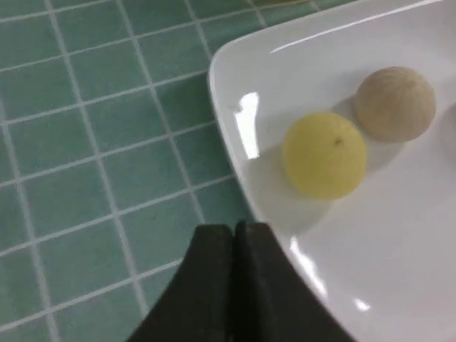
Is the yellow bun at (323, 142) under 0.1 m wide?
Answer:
yep
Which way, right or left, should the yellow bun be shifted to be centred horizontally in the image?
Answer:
left
